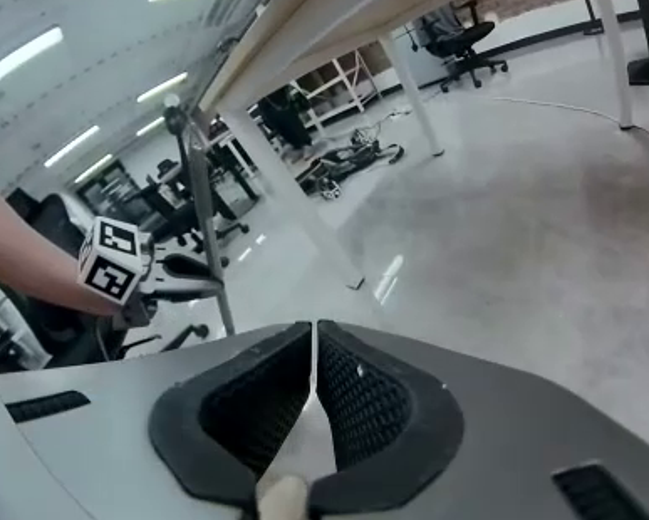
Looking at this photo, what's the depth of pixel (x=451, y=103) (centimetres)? Maybe 164.3 cm.
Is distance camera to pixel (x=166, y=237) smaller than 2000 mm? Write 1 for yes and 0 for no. 1
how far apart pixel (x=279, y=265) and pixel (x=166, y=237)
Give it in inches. approx 32.2 in
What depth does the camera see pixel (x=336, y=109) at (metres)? That's 3.408 m.
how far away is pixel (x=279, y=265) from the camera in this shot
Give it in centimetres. About 128.7 cm from the camera.
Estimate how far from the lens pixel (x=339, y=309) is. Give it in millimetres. Roughly 863 mm.
